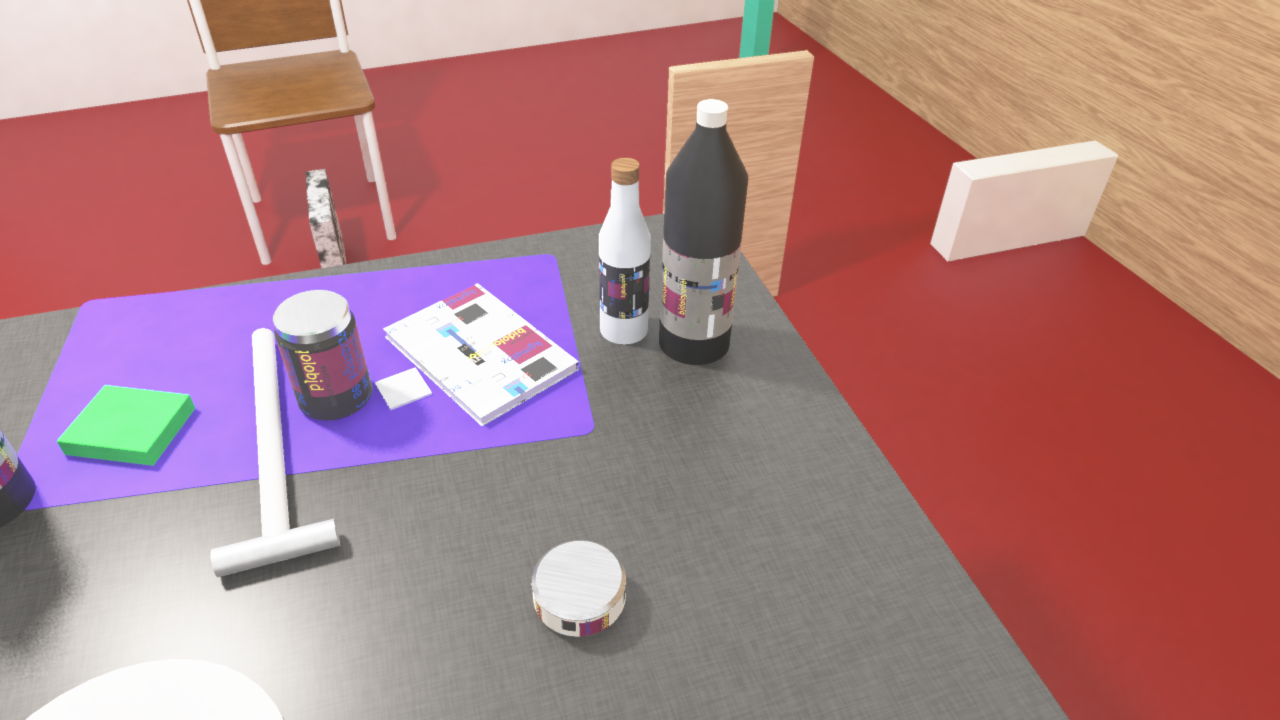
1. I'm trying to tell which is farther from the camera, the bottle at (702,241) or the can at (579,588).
The bottle
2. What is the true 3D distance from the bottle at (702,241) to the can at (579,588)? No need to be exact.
15 inches
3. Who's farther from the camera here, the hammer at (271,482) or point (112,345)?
Point (112,345)
